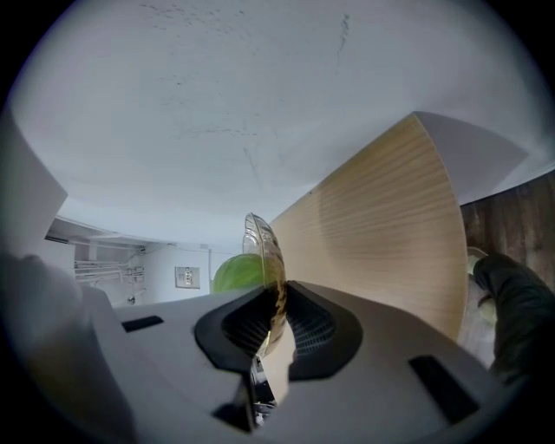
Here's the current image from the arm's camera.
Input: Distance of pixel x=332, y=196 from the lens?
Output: About 19.2 cm
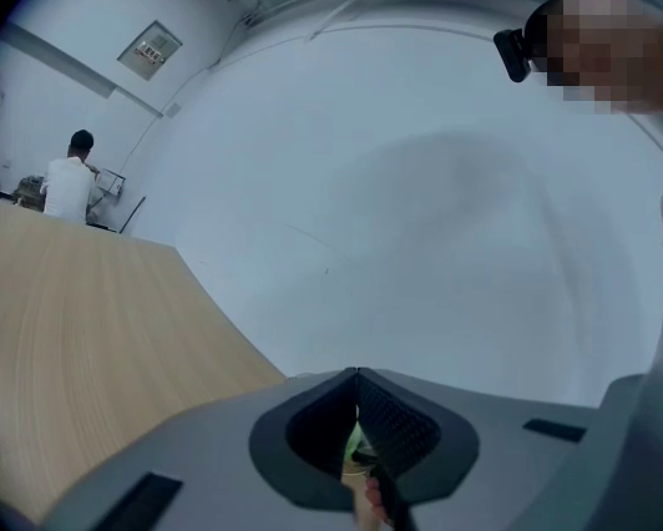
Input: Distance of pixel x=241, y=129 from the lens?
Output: About 67.3 cm
